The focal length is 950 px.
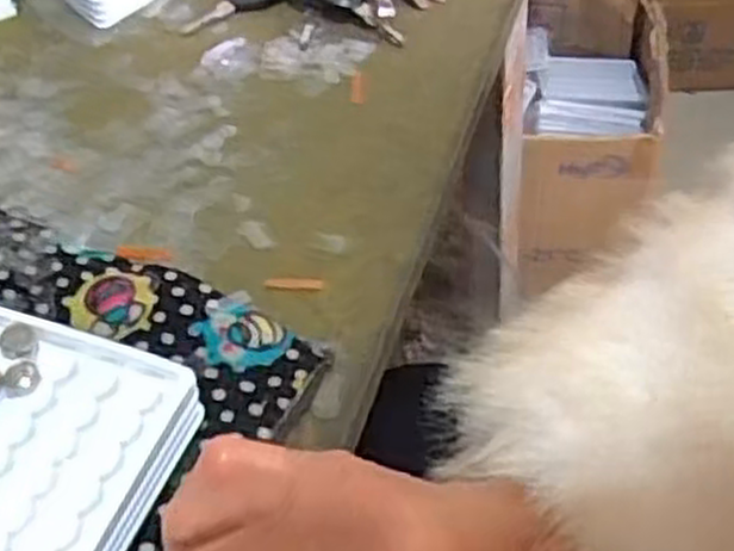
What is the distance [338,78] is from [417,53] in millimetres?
42

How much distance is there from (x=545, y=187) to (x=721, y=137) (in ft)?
1.683

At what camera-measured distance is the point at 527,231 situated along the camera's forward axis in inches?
42.77

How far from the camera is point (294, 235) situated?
0.399 meters

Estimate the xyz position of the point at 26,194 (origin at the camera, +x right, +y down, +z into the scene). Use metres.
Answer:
(-0.147, -0.036, 0.423)

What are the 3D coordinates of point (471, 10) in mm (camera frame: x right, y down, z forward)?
(56, -141, 487)

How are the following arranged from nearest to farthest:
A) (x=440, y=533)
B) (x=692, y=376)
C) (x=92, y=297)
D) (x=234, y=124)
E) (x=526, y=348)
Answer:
1. (x=440, y=533)
2. (x=692, y=376)
3. (x=526, y=348)
4. (x=92, y=297)
5. (x=234, y=124)

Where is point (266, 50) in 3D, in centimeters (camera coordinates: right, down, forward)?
(-5.0, -11.4, 47.3)

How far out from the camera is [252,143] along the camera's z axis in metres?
0.433

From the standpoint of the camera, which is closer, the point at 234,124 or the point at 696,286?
the point at 696,286

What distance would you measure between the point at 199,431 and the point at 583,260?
826 mm

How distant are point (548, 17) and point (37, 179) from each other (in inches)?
35.38

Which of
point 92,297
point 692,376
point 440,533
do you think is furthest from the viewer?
point 92,297

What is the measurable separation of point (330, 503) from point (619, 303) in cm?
12.7

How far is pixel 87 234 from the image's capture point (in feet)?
1.325

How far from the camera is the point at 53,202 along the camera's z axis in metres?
0.419

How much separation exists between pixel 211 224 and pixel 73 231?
0.057m

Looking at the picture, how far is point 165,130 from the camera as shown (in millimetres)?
444

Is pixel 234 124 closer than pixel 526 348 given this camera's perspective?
No

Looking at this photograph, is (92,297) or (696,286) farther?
(92,297)

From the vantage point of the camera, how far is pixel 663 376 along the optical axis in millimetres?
298

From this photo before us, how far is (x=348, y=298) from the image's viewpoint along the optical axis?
376 millimetres

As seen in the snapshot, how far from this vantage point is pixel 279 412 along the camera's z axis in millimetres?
345
